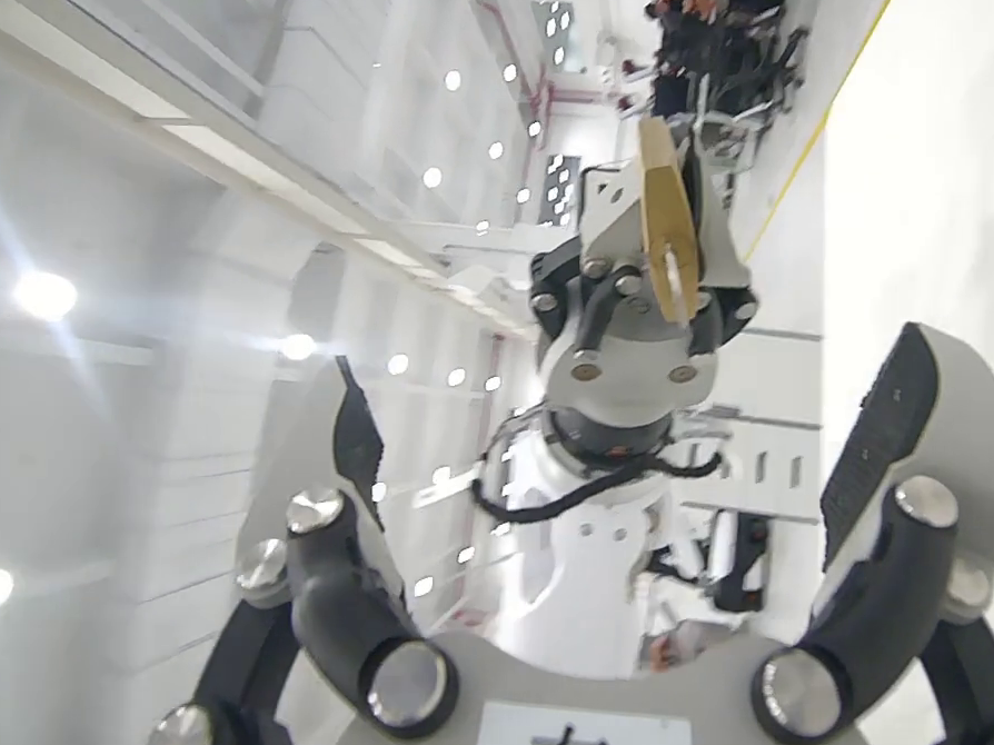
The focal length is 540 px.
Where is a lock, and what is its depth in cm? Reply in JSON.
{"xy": [666, 216], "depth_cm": 14.4}
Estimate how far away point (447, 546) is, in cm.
568.1
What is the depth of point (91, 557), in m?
2.776
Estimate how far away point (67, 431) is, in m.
2.677
